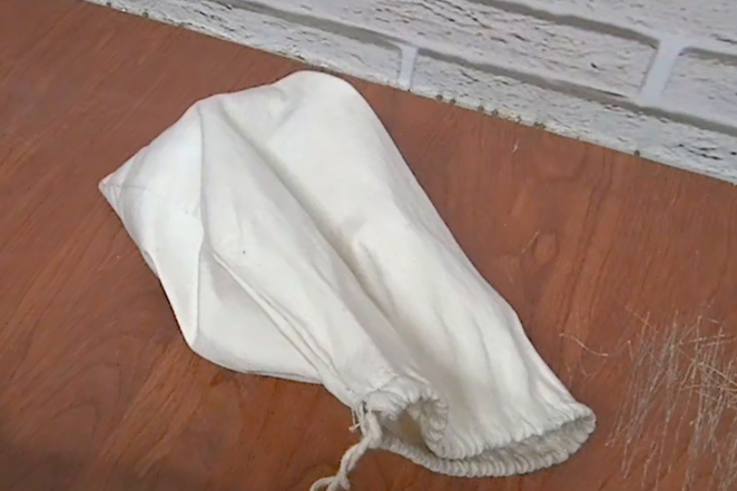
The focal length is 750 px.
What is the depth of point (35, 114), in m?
0.57
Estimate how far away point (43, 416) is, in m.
0.41
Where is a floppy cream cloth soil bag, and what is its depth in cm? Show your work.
Location: (278, 216)
Edge pixels: (255, 372), (449, 231)
Span in the image = sqrt((449 - 255)^2 + (372 - 231)^2) = 240 px
Physical span ≈ 12.4 cm
Distance from the camera = focal length * physical span / span in the image = 750 * 12.4 / 240 = 38.8 cm
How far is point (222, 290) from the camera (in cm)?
39.2
